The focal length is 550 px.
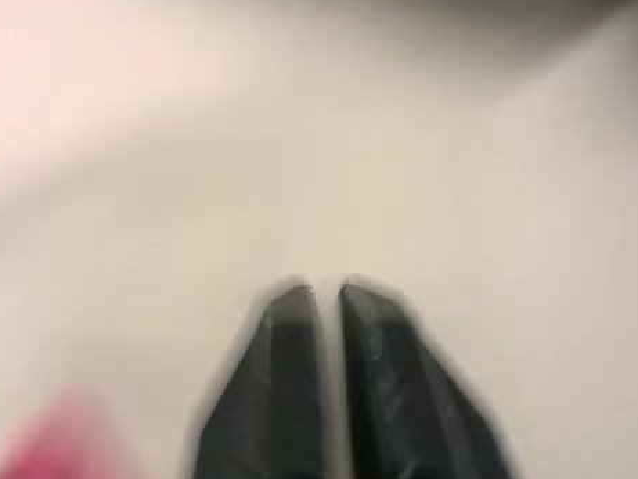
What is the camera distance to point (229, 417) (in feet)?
0.21

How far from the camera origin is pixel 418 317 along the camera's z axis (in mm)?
87

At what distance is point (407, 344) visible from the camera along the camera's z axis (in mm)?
73

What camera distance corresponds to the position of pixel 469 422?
0.212 ft

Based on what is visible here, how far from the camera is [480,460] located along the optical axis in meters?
0.06
